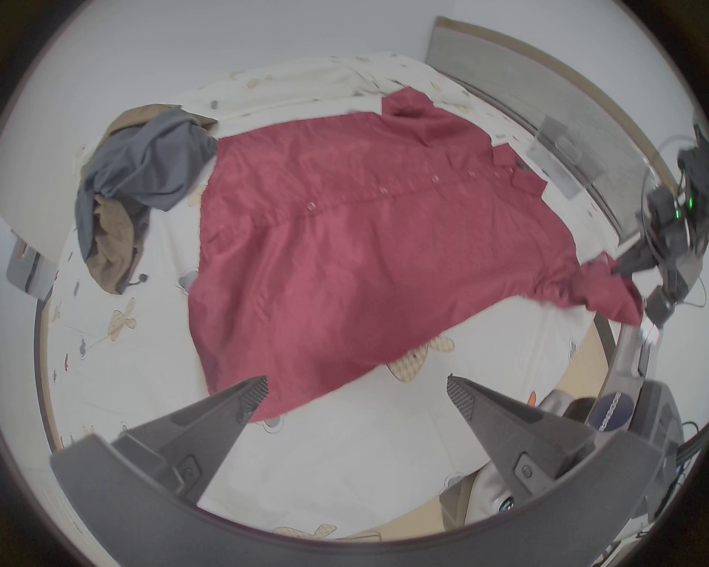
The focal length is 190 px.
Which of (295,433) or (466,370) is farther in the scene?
(466,370)

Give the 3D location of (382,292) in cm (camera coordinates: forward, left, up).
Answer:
(20.1, -3.0, -0.7)

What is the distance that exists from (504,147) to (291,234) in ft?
1.721

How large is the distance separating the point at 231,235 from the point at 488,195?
15.58 inches

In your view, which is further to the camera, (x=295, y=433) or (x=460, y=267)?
(x=460, y=267)

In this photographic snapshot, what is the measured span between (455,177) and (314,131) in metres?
0.271

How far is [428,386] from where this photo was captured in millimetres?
172

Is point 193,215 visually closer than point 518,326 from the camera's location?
No

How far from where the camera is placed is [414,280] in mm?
211

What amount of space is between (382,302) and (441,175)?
24.3cm

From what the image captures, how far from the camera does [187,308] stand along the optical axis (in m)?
0.185

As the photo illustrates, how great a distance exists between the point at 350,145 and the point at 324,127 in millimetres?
84

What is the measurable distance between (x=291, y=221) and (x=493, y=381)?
310 millimetres

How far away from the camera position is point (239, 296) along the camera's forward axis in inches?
7.18

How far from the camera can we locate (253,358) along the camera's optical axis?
0.160 meters

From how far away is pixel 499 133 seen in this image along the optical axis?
0.423m

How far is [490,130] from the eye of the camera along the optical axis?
1.391ft

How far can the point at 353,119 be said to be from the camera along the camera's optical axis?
0.317 m

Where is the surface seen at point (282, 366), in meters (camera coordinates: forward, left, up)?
(0.160, 0.065, -0.073)

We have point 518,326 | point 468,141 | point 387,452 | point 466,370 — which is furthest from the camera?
point 468,141

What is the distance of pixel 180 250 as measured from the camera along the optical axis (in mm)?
212

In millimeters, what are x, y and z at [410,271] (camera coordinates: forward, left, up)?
(215, -64, 16)

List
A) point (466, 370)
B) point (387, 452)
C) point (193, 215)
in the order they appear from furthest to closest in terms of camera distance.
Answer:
point (193, 215), point (466, 370), point (387, 452)
